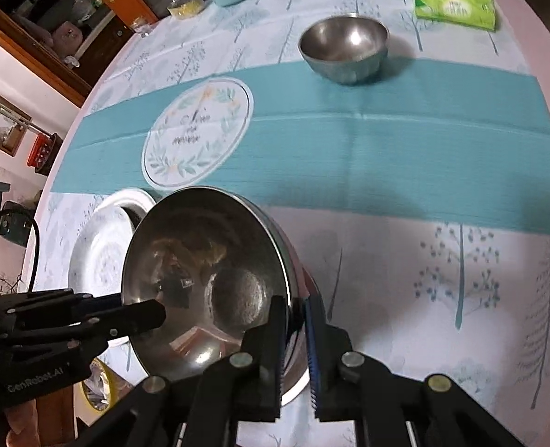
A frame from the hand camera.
Measured from the camera, the surface at (222,42) is 0.46 meters away.
From the surface at (204,297) to the surface at (284,99) it is 0.27 meters.
The surface at (372,200) lies at roughly 0.26 meters from the camera.
The surface at (380,359) sits 0.21 meters from the camera.
In camera coordinates, the surface at (457,14) has a depth of 0.27 meters.
The surface at (284,99) sits 0.35 meters from the camera.
From the surface at (203,142) to the surface at (457,14) it is 0.43 meters.
